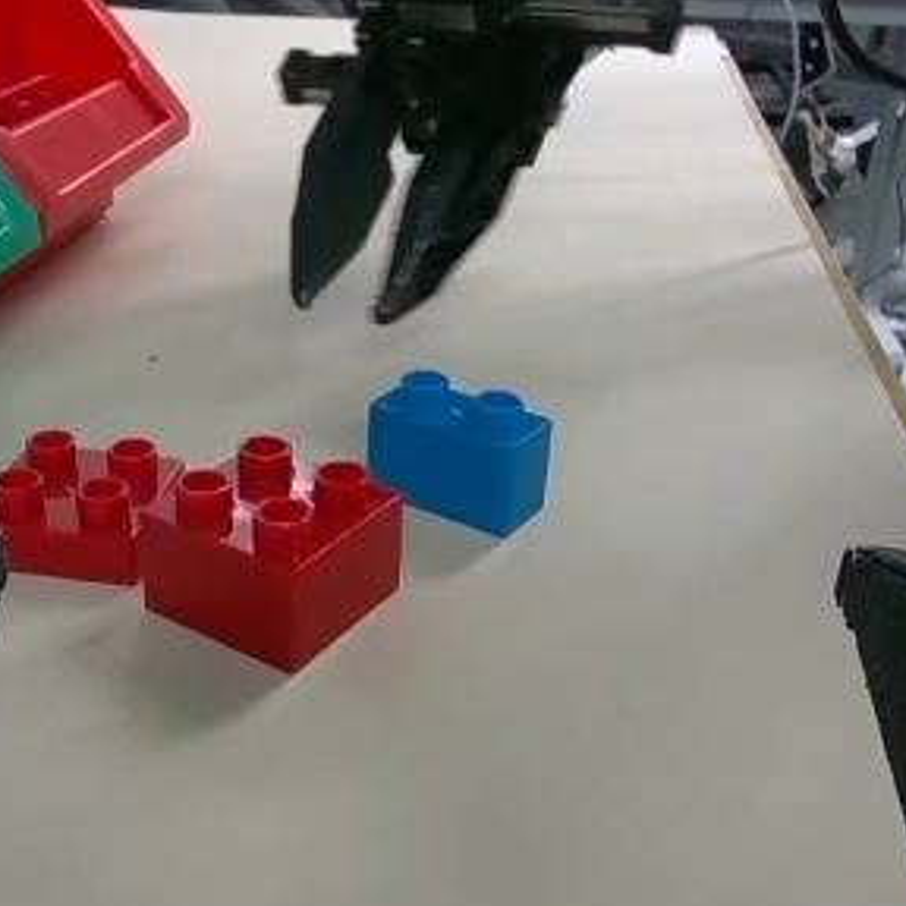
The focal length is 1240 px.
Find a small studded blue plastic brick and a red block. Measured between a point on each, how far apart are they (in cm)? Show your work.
Small studded blue plastic brick: pixel (460, 454), depth ≈ 24.1 cm
Red block: pixel (64, 508), depth ≈ 23.2 cm
Gap in the image plane ≈ 7.6 cm
Depth gap = 24.1 − 23.2 = 0.9 cm
Distance = √(gap in the image plane² + depth gap²) = √(7.6² + 0.9²) = 7.7 cm
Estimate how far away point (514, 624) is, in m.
0.21
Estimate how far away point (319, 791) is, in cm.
17.7
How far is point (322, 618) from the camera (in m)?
0.20
